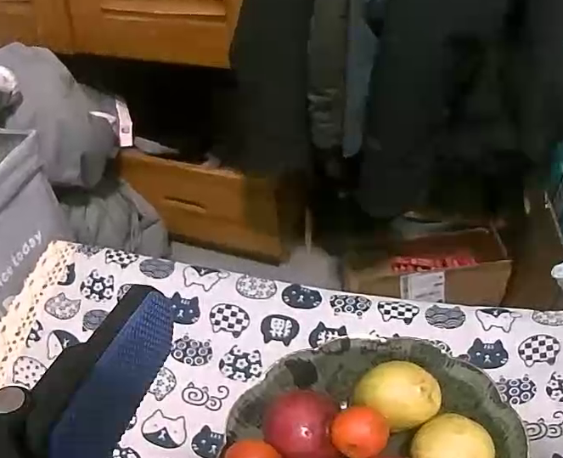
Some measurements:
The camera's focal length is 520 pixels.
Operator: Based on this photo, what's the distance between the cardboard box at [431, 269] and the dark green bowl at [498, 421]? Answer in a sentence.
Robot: The real-world distance between the cardboard box at [431, 269] and the dark green bowl at [498, 421] is approximately 46.2 centimetres.
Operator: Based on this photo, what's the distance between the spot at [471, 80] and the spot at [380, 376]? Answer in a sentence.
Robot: The real-world distance between the spot at [471, 80] and the spot at [380, 376] is approximately 46.5 centimetres.
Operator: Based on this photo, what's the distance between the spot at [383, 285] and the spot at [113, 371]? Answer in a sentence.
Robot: The real-world distance between the spot at [383, 285] and the spot at [113, 371] is approximately 77.9 centimetres.
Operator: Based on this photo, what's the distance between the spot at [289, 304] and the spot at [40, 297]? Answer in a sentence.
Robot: The real-world distance between the spot at [289, 304] and the spot at [40, 297] is approximately 27.8 centimetres.
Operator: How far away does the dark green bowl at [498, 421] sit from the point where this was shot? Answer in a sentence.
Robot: The camera is separated from the dark green bowl at [498, 421] by 38.4 centimetres.
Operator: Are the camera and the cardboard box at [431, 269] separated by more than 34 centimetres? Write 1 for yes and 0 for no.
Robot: 1
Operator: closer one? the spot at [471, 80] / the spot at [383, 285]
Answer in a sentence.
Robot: Out of the spot at [471, 80] and the spot at [383, 285], closest to the camera is the spot at [471, 80].
